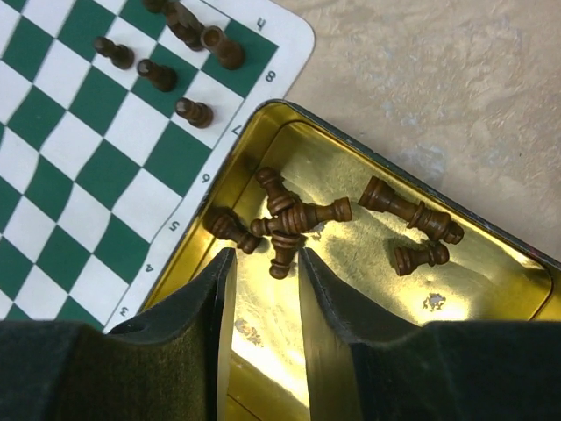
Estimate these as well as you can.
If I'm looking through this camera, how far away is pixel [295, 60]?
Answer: 22.7 cm.
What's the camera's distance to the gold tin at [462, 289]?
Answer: 20.7 cm.
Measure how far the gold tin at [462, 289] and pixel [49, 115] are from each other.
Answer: 29.4 cm.
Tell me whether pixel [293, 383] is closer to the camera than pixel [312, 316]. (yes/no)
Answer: No.
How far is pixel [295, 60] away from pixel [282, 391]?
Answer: 20.0 cm.
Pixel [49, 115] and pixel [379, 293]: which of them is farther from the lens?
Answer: Pixel [49, 115].
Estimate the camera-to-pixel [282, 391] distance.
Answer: 23.1 cm.
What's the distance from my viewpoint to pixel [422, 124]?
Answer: 21.2 cm.
